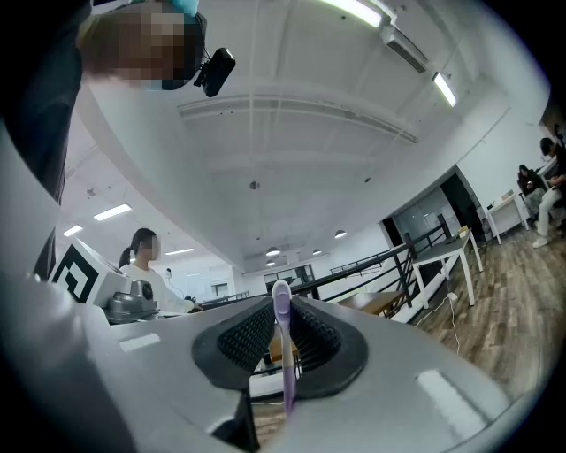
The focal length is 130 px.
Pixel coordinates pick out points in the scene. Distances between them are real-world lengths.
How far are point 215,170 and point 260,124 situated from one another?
1.334 meters

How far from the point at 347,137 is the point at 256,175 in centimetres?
231.2

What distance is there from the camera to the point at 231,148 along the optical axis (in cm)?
223.4

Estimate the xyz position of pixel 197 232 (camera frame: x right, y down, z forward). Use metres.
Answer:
(-1.511, 0.065, 2.105)

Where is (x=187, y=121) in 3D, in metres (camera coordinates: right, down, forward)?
(-1.549, -1.715, 1.508)

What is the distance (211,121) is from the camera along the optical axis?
1682mm

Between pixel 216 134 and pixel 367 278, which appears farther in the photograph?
pixel 367 278

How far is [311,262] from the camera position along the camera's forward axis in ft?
25.233

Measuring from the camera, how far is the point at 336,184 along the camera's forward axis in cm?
409.1

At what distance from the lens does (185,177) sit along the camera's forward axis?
5.638 ft

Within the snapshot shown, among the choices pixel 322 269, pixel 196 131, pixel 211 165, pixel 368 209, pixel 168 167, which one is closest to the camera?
pixel 168 167

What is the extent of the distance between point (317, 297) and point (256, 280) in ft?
20.924

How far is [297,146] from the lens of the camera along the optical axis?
101.98 inches

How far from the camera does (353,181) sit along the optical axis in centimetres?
415.0

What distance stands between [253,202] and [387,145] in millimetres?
4296

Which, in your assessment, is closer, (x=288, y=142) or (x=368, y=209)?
(x=288, y=142)

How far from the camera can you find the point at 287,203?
4391 mm

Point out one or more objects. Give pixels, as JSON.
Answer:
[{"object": "purple toothbrush", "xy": [284, 354]}]
